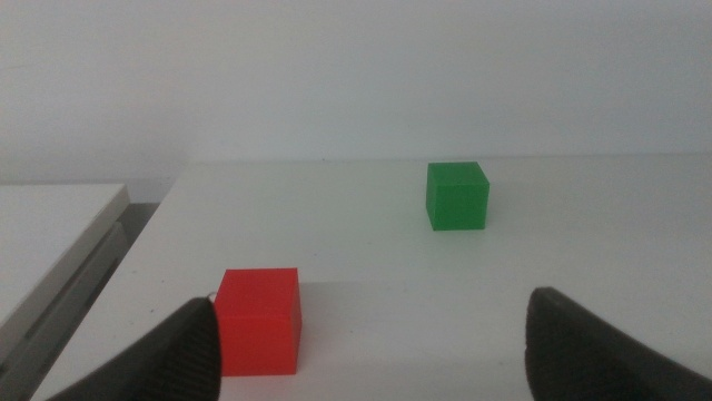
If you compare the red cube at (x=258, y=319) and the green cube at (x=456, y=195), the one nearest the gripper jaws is the red cube.
